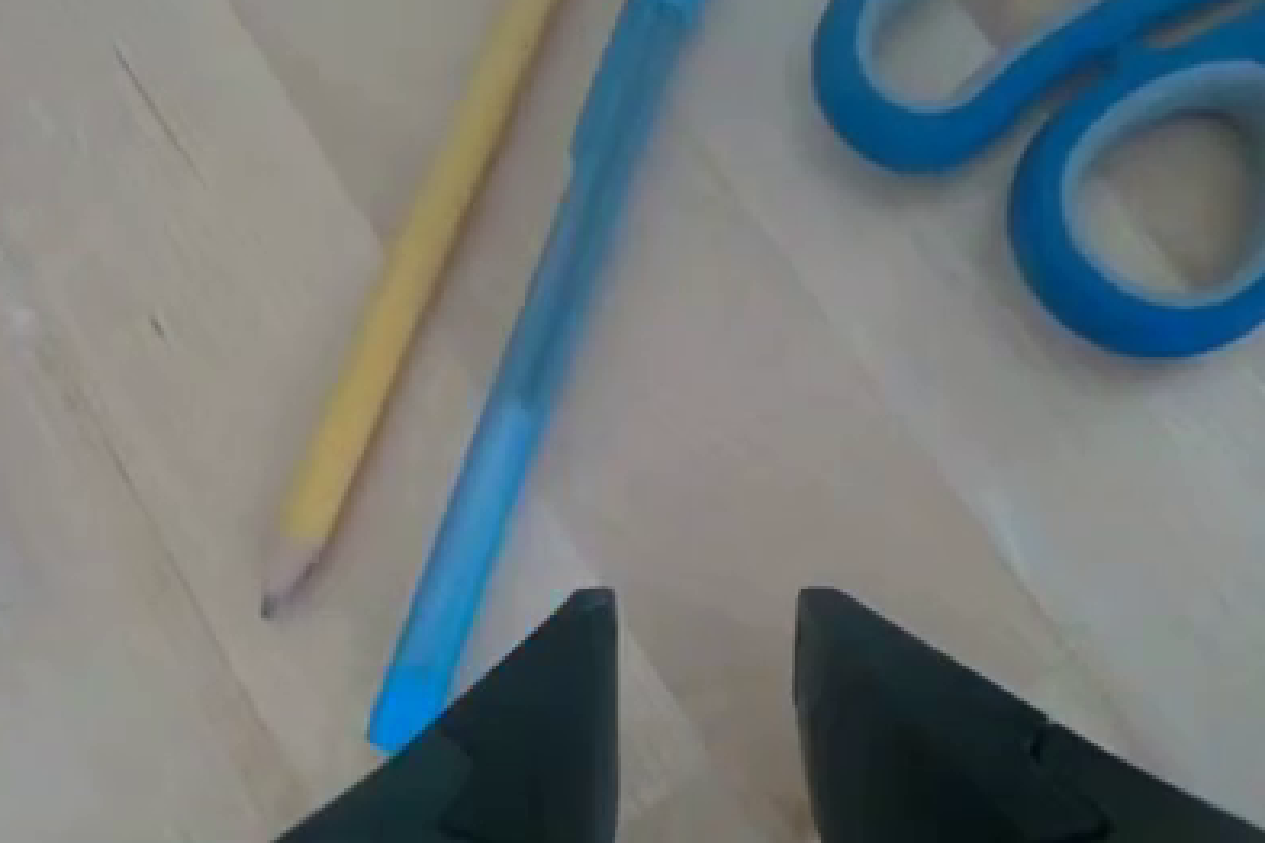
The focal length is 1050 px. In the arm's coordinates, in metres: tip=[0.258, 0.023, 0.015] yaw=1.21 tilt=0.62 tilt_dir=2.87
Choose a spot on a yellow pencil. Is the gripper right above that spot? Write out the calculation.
Yellow pencil: at (423, 246)
Where the gripper would land: (722, 667)
Gap right in the picture: about -0.040 m
Gap up in the picture: about 0.057 m
Picture right, in the arm's axes = (cos(yaw), sin(yaw)) = (cos(1.21), sin(1.21)) = (0.353, 0.936)
Picture up, in the arm's axes = (-sin(yaw), cos(yaw)) = (-0.936, 0.353)
Move = gap right * picture right + gap up * picture up = -0.040 * (0.353, 0.936) + 0.057 * (-0.936, 0.353) = (-0.067, -0.017) m
Goal = tip + move = (0.258, 0.023) + (-0.067, -0.017) = (0.191, 0.006) m
Distance to move = sqrt((-0.067)^2 + (-0.017)^2) = 0.069 m
Lined up (within 0.02 m)? 0.069 >= 0.02, so no
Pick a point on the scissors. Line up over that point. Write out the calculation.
Scissors: at (1260, 72)
Where the gripper would land: (722, 667)
Gap right in the picture: about 0.072 m
Gap up in the picture: about 0.078 m
Picture right, in the arm's axes = (cos(yaw), sin(yaw)) = (cos(1.21), sin(1.21)) = (0.353, 0.936)
Picture up, in the arm's axes = (-sin(yaw), cos(yaw)) = (-0.936, 0.353)
Move = gap right * picture right + gap up * picture up = 0.072 * (0.353, 0.936) + 0.078 * (-0.936, 0.353) = (-0.048, 0.095) m
Goal = tip + move = (0.258, 0.023) + (-0.048, 0.095) = (0.210, 0.118) m
Distance to move = sqrt((-0.048)^2 + 0.095^2) = 0.106 m
Lined up already (within 0.02 m)? 0.106 >= 0.02, so no
